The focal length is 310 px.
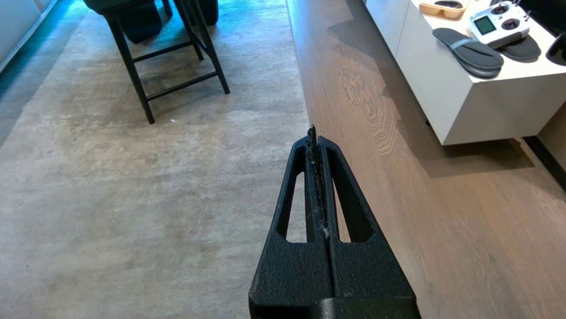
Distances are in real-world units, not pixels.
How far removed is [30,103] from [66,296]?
117.2 cm

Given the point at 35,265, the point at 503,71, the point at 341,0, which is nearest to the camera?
the point at 503,71

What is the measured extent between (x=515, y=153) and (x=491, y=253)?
49.9 cm

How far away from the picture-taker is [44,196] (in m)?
1.264

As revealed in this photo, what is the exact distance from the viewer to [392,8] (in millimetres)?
1500

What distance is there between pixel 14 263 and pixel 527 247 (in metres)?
1.782

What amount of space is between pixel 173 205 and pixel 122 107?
71.0 cm

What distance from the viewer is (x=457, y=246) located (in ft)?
3.378

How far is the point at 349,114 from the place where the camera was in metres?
1.454

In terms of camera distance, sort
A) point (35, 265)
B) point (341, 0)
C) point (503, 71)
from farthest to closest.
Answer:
point (341, 0), point (35, 265), point (503, 71)

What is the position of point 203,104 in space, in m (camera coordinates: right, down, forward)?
(-0.404, -0.280, 1.561)

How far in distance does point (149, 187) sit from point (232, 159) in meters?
0.354

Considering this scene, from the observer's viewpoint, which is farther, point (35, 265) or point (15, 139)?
point (15, 139)

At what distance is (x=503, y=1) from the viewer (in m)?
1.140

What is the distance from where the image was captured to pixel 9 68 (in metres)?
1.863

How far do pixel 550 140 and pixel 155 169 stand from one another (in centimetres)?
158.4

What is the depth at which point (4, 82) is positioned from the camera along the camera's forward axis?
5.855 feet

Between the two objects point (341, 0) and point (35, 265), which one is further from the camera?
point (341, 0)

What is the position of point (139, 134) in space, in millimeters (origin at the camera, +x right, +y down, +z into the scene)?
(-678, -118, 1451)

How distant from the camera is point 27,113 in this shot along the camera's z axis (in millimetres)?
1596

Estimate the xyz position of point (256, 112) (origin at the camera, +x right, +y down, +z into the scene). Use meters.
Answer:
(-0.130, -0.227, 1.497)

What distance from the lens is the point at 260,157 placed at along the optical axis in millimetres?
1322

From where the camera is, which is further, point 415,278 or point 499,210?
point 499,210
